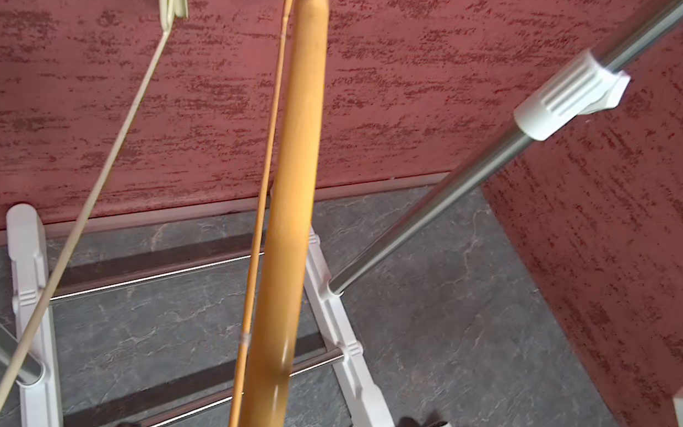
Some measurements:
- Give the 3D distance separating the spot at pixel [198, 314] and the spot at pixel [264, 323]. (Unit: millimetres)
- 432 millimetres
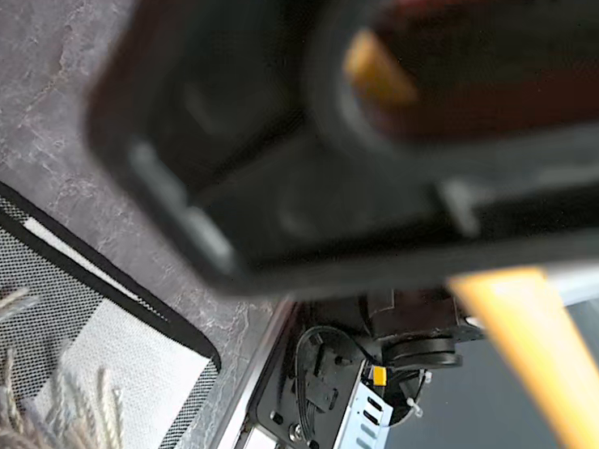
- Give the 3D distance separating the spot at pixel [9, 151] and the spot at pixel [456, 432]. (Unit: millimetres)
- 405 millimetres
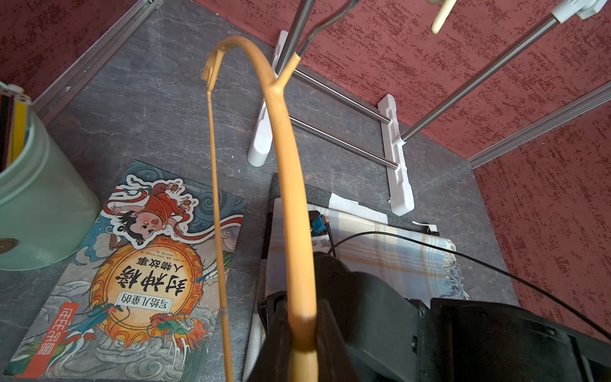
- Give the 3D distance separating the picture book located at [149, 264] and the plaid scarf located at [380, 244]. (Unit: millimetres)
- 390 millimetres
